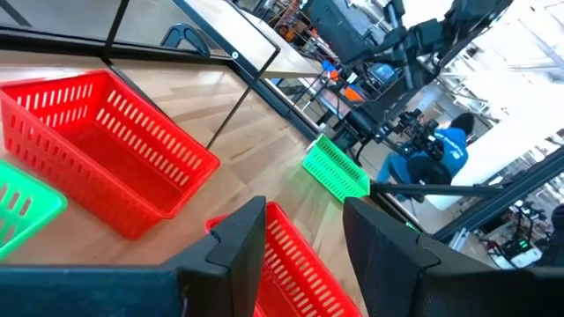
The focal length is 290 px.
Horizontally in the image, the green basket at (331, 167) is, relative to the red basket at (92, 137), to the right.
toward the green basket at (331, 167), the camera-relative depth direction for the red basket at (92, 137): farther
